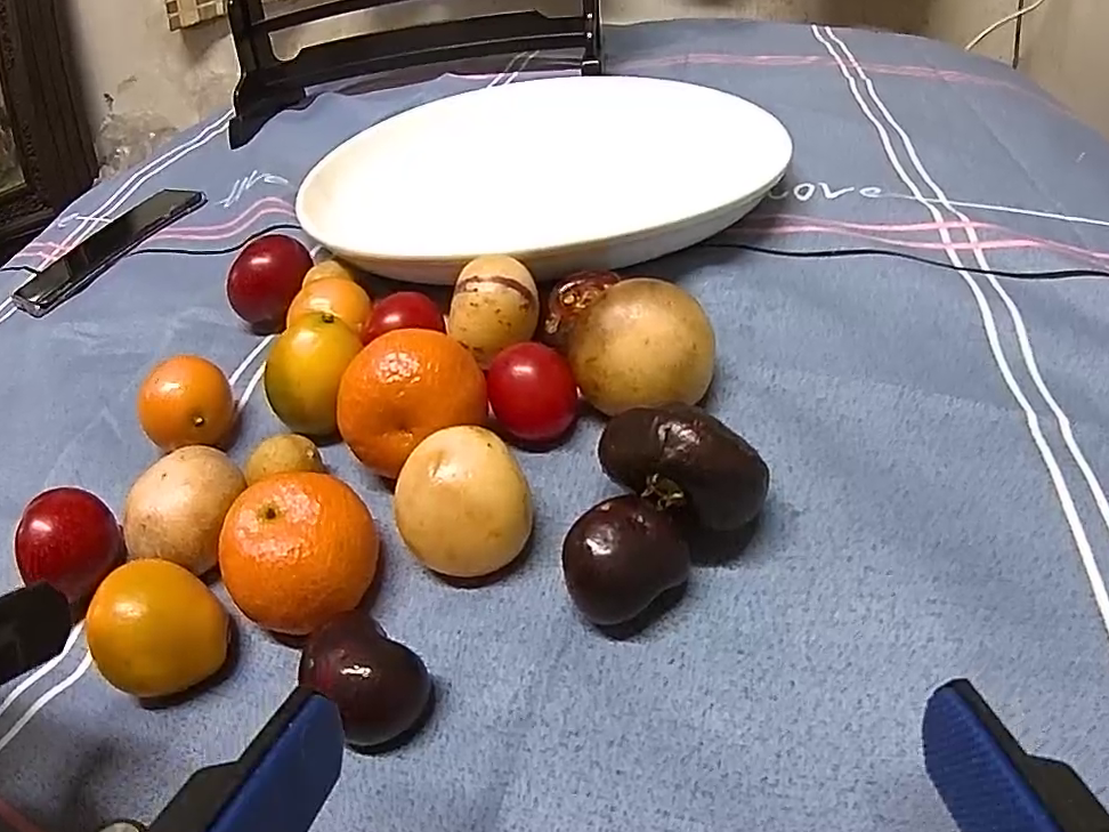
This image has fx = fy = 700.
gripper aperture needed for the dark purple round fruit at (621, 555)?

Around 2.9 cm across.

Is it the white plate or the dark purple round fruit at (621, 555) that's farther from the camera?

The white plate, I'd say.

